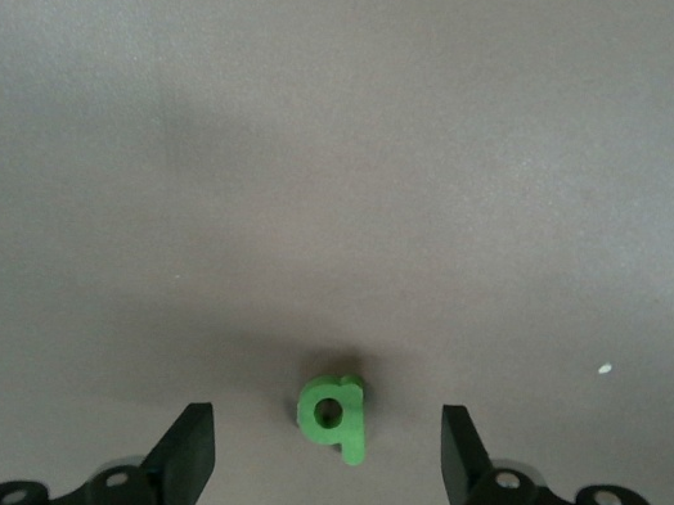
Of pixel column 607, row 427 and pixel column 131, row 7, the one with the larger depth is pixel column 607, row 427.
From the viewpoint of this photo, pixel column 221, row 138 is 170 millimeters away.
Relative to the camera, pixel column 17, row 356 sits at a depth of 182 millimeters.
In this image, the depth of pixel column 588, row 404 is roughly 186 millimeters.
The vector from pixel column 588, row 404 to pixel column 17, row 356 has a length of 212 millimeters.
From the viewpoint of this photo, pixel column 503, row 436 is 188 millimeters away.
